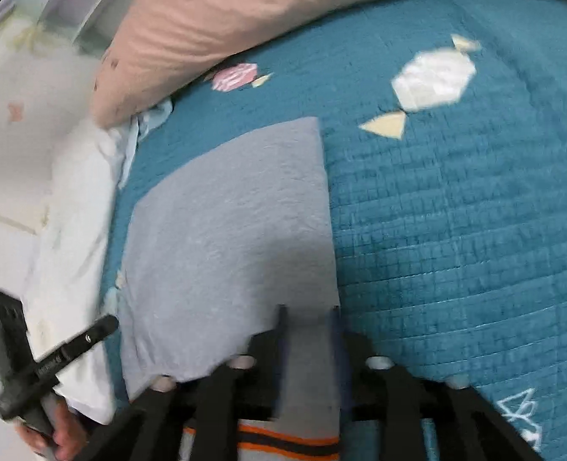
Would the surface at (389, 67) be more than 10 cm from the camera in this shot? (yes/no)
yes
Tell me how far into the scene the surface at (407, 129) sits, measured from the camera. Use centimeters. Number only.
16.6
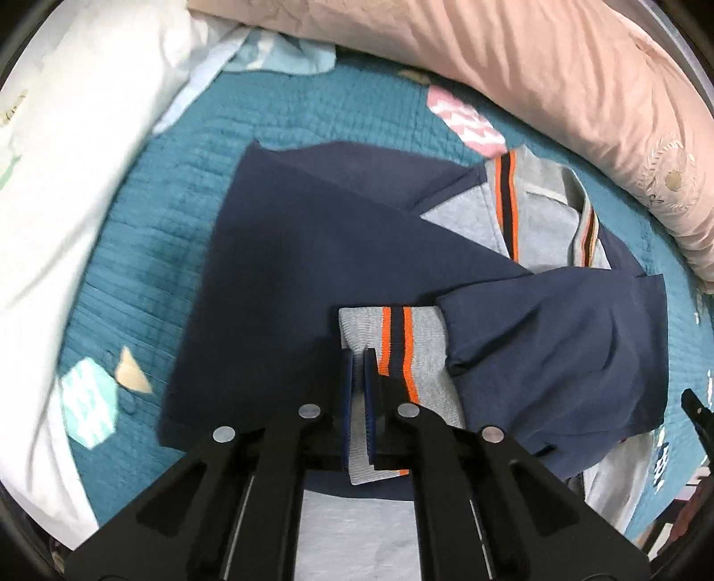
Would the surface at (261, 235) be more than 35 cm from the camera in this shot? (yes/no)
no
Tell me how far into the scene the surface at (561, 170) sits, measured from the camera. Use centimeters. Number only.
19.4
